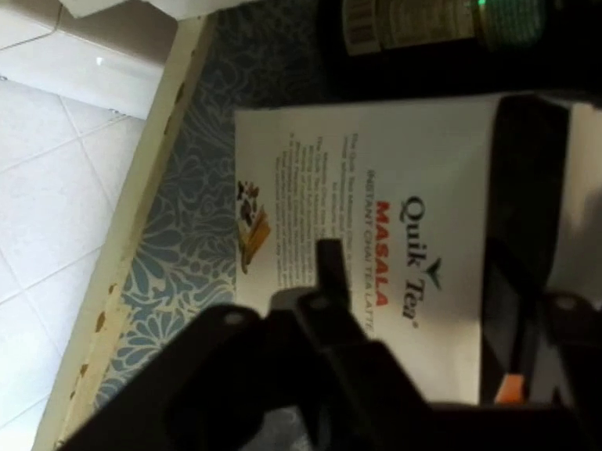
Estimate the real-world distance between the spot at (426, 42) and the spot at (293, 153).
2.6 inches

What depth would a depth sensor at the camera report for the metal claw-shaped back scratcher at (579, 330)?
No metal claw-shaped back scratcher in view

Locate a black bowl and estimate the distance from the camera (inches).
Not in the image

Give the pixel coordinates of the dark bottle.
(421, 12)

